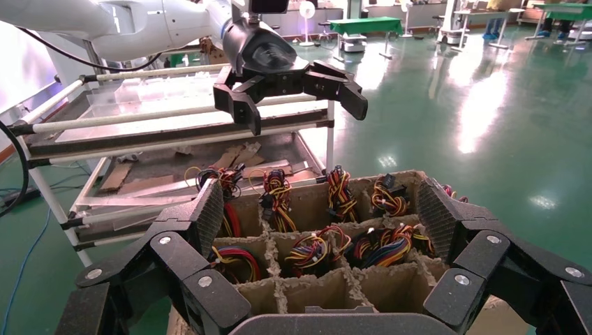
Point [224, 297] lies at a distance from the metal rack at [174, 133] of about 108.7 cm.
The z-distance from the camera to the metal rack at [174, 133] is 106.7 cm.
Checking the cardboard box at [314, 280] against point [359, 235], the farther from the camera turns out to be point [359, 235].
